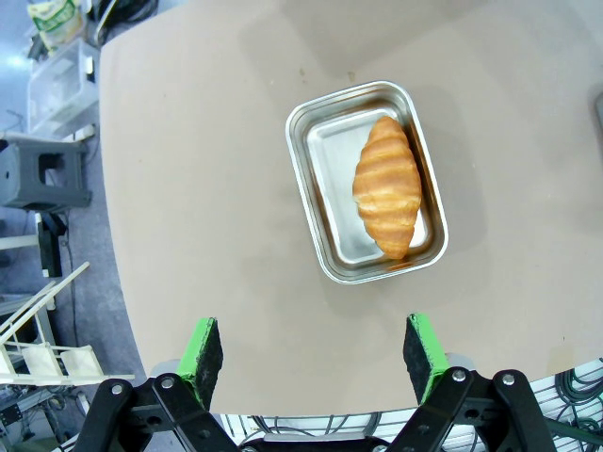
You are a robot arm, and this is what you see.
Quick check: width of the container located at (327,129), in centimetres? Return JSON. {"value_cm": 13}
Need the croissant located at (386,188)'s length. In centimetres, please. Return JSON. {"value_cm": 14}
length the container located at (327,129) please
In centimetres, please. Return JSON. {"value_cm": 19}
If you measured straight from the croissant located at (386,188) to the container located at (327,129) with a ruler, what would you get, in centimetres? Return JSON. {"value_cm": 10}
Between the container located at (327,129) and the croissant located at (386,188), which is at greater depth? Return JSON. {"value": "container"}
